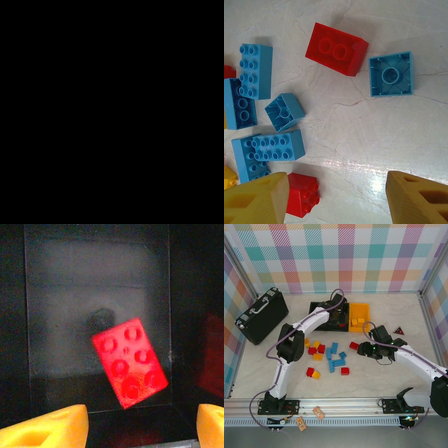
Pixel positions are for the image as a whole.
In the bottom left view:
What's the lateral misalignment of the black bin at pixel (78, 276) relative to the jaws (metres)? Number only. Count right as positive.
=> -0.04
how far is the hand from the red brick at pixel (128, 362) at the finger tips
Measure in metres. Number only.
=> 0.04
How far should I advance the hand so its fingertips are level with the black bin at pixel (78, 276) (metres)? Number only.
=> 0.08
